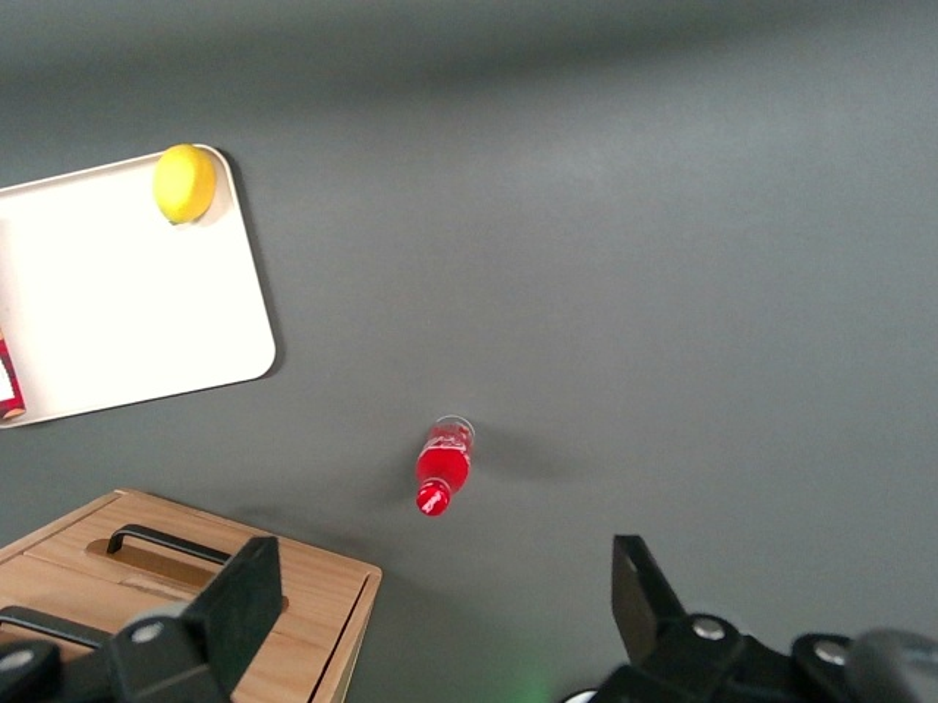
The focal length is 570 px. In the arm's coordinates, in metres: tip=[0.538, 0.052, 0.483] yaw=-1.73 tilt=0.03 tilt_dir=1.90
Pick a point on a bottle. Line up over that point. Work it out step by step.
Bottle: pixel (444, 462)
Spot straight below the gripper: (482, 337)
Offset right in the image ≈ -0.035 m
Offset up in the image ≈ -0.108 m
Image right, in the arm's axes = (cos(yaw), sin(yaw)) = (cos(-1.73), sin(-1.73)) = (-0.159, -0.987)
Image up, in the arm's axes = (-sin(yaw), cos(yaw)) = (0.987, -0.159)
Move = offset right * image right + offset up * image up = -0.035 * (-0.159, -0.987) + (-0.108) * (0.987, -0.159) = (-0.101, 0.052) m
New position = tip + move = (0.538, 0.052) + (-0.101, 0.052) = (0.437, 0.104) m
Distance to move = sqrt((-0.101)^2 + 0.052^2) = 0.114 m
Lined up before moving (within 0.02 m)? 0.114 >= 0.02, so no
